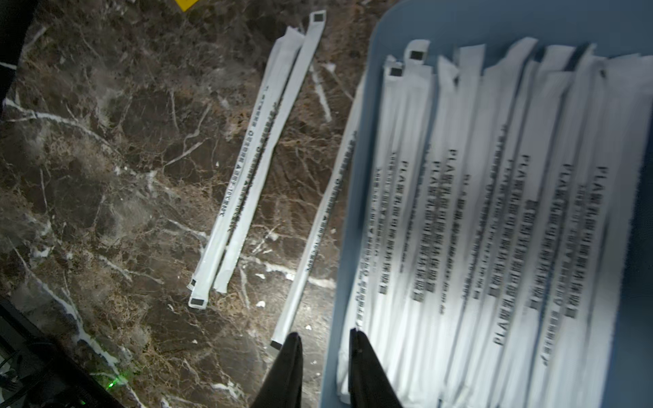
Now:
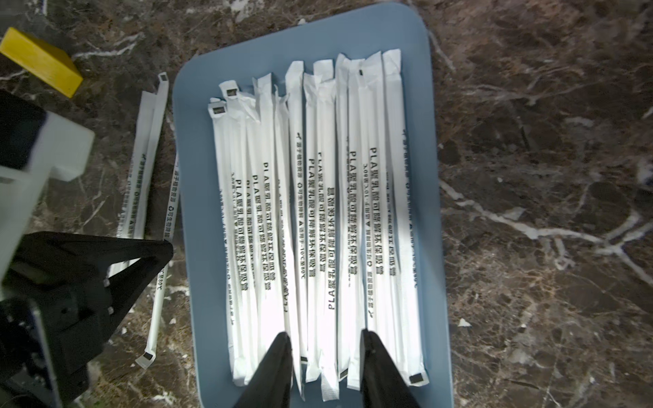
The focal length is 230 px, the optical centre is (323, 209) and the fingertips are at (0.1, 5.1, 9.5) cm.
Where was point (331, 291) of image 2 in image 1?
[502, 322]
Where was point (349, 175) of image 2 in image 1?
[557, 192]
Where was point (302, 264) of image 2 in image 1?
[467, 281]
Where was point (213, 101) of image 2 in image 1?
[389, 60]
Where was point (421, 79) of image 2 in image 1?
out of view
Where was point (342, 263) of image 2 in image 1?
[521, 293]
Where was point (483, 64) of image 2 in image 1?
out of view
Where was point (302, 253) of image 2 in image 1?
[471, 268]
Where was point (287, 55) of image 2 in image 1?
[516, 27]
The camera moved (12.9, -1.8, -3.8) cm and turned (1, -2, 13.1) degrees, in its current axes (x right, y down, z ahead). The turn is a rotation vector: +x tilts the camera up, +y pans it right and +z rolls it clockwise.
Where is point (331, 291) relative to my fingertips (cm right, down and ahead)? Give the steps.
In image 1: (502, 322)
Lens distortion: small
Without the rotation = (502, 322) rotated by (-1, 2, -13.1) degrees = (539, 284)
Disparity in x = 539 - 331 = 208 px
Pixels from centre = 539 - 323 = 216 px
Depth = (focal length × move right - pixels from centre × move ahead) / disparity = (230 × 12.9 - 216 × (-3.8)) / 208 = (2967 - (-820.8)) / 208 = 3787.8 / 208 = 18.2 cm
Right of the camera ≈ 0.6 cm
Down from the camera ≈ 6.1 cm
Offset = (right, down, depth) - fingertips = (0.6, 6.1, 18.2) - (0.1, 5.1, 9.5) = (0.5, 1.0, 8.7) cm
Between the fingers? no
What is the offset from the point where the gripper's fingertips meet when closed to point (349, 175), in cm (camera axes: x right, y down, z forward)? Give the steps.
In image 1: (557, 192)
Lens distortion: small
Without the rotation = (557, 192) rotated by (-1, 2, -13.1) degrees = (563, 140)
Disparity in x = 563 - 349 = 214 px
Pixels from centre = 563 - 323 = 240 px
Depth = (focal length × move right - pixels from centre × move ahead) / disparity = (230 × 12.9 - 240 × (-3.8)) / 214 = (2967 - (-912)) / 214 = 3879 / 214 = 18.1 cm
Right of the camera ≈ 2.1 cm
Down from the camera ≈ -2.5 cm
Offset = (right, down, depth) - fingertips = (2.1, -2.5, 18.1) - (0.1, 5.1, 9.5) = (2.0, -7.6, 8.6) cm
Between the fingers? no
